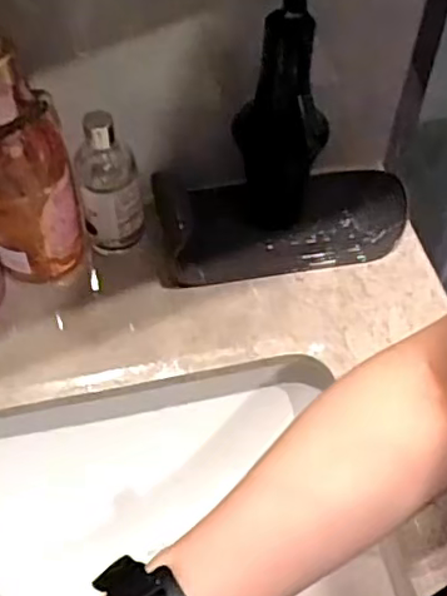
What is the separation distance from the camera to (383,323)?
1.778 feet

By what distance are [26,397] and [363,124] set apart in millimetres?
338

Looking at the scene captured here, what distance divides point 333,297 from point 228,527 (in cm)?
26.5

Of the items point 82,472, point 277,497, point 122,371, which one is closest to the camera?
point 277,497

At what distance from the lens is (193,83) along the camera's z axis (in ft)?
1.795

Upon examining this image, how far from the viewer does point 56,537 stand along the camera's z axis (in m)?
0.582

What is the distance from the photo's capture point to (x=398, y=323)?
21.43 inches

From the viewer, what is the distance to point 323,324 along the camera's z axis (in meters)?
0.541

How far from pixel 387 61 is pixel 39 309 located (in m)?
0.319

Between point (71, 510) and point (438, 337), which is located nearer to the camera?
point (438, 337)

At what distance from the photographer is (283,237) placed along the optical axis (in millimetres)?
593

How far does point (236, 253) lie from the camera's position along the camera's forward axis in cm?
57.9

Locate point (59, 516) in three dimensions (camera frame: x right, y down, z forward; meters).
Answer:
(-0.134, 0.179, 0.581)

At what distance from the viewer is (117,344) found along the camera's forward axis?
1.722ft

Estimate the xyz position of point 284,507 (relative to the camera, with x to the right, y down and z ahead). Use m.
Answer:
(0.028, 0.095, 0.323)

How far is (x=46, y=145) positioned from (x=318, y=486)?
31.2cm

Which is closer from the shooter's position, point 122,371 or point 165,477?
point 122,371

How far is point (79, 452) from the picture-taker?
574 mm

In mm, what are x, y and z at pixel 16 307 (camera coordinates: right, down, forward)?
(-157, 8, 551)

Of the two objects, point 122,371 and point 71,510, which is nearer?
point 122,371

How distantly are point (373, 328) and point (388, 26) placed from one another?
21.5 centimetres

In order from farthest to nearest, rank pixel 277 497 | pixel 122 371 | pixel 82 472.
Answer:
1. pixel 82 472
2. pixel 122 371
3. pixel 277 497

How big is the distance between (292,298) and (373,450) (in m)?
0.244
